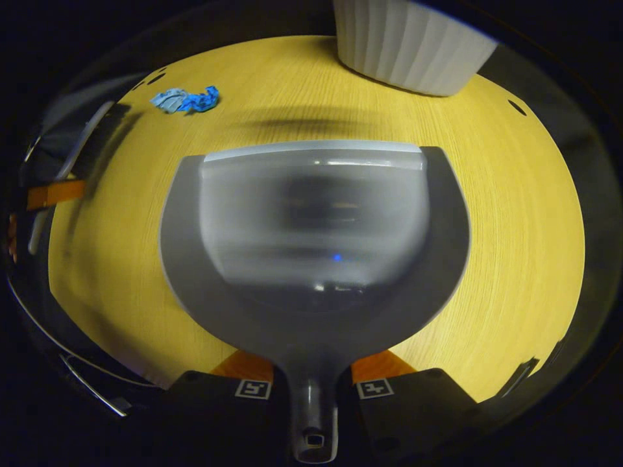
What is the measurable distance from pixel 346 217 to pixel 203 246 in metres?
0.11

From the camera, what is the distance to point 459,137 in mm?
148

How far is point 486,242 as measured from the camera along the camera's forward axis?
0.13 meters

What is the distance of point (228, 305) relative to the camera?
12.0 cm

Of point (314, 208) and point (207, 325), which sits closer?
point (207, 325)

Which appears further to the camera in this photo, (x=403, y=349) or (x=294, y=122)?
(x=294, y=122)

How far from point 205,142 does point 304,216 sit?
13.2 cm

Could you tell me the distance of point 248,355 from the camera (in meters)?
0.09

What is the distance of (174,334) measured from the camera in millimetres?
127

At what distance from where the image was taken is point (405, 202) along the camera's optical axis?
0.14 m

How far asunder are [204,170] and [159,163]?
0.08 meters

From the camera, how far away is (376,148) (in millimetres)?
138

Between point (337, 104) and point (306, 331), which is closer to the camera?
point (306, 331)

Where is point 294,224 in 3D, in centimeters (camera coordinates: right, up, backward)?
(-1.1, 0.7, -14.0)

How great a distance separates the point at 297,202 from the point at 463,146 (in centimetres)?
17.6

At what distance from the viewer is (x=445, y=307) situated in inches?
4.75

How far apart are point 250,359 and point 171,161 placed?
0.20 m

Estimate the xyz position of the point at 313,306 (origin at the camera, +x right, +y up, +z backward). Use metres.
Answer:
(0.001, -0.055, -0.130)

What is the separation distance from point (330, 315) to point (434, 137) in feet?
0.64

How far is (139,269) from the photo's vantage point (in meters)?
0.14

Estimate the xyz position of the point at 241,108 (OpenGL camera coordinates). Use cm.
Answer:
(-7.2, 14.7, -16.8)
